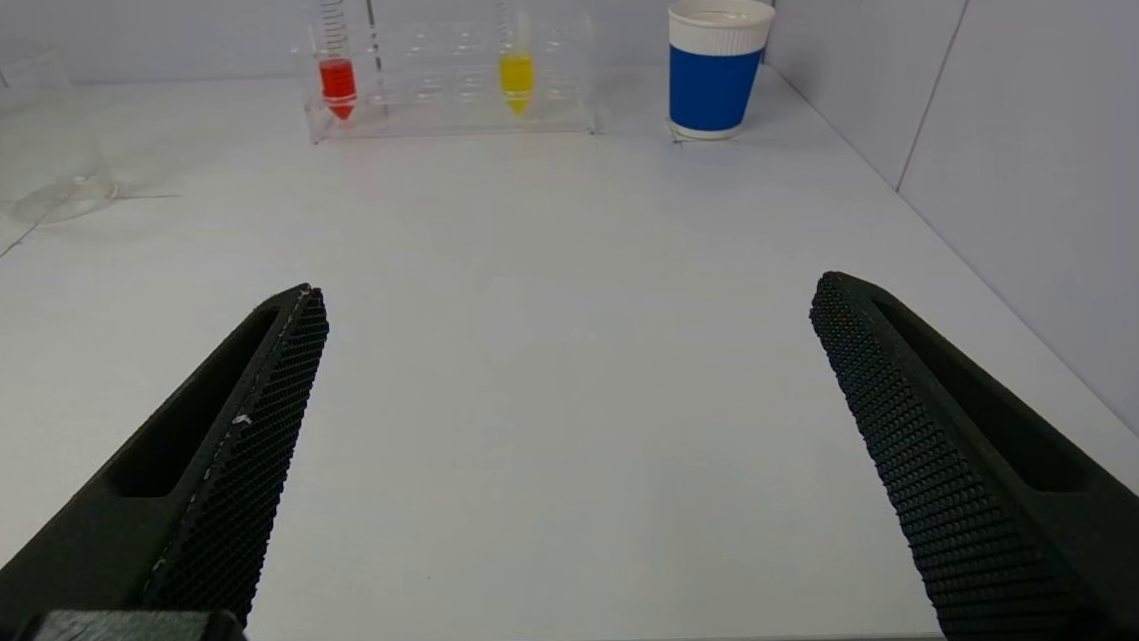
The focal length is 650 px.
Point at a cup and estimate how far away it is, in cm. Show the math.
Location: (720, 26)
Edge pixels: (670, 68), (756, 68)
Size in the image = 756 - 670 = 86 px
Physical size ~ 6.2 cm
Depth = focal length * physical size / size in the image = 650 * 6.2 / 86 = 46.9 cm
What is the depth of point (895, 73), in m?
0.439
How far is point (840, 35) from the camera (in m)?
0.512
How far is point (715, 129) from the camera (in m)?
0.509
